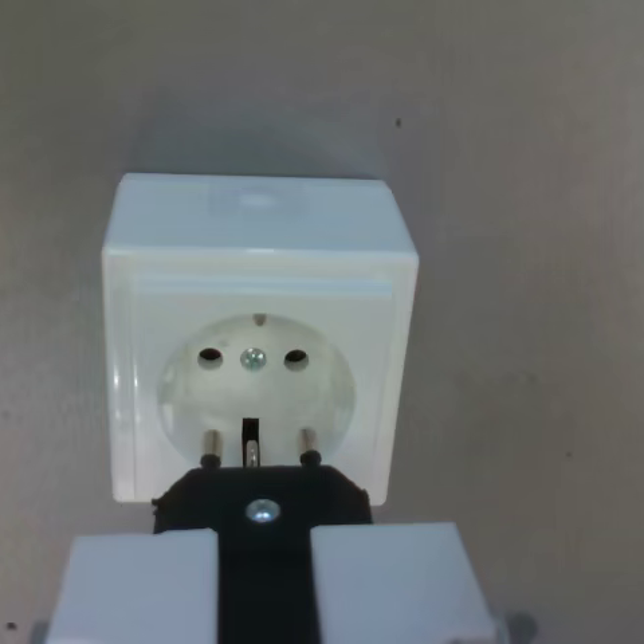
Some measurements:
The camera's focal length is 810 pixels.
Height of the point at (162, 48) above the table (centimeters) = 0.0
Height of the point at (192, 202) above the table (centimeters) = 2.1
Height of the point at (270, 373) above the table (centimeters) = 3.3
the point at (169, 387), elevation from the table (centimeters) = 4.6
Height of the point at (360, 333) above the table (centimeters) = 5.1
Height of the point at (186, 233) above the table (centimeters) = 3.9
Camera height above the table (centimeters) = 19.0
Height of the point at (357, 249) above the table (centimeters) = 4.5
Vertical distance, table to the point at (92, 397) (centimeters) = 0.0
